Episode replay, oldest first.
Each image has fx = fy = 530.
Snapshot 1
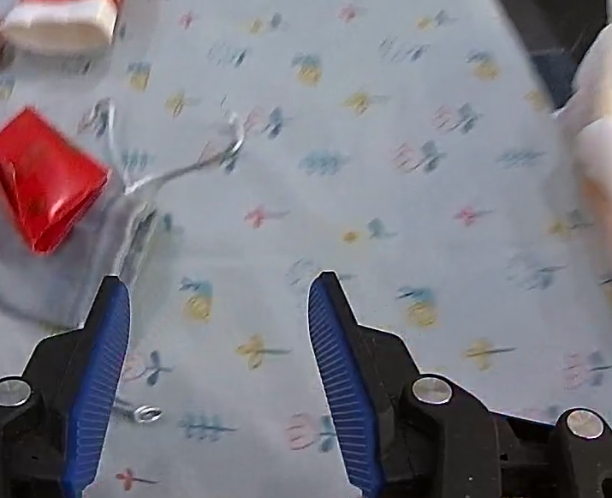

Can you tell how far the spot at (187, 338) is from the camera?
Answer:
22.9 centimetres
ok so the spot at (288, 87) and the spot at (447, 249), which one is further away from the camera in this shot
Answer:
The spot at (288, 87)
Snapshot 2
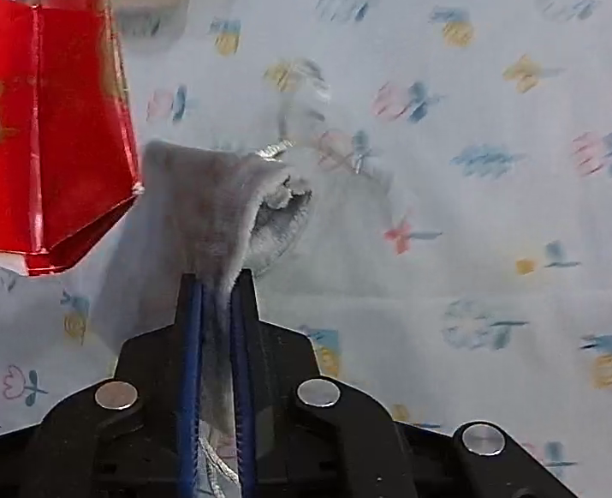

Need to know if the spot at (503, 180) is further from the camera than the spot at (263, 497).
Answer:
Yes
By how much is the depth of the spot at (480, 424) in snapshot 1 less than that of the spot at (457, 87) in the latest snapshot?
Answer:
11.0 centimetres
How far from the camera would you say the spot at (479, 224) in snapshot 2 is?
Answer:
17.6 centimetres
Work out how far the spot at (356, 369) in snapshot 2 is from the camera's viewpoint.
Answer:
17.2 centimetres
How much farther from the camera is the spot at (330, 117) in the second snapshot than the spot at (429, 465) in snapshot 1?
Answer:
12.1 centimetres
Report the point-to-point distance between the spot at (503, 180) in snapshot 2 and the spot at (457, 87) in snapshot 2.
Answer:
4.0 centimetres
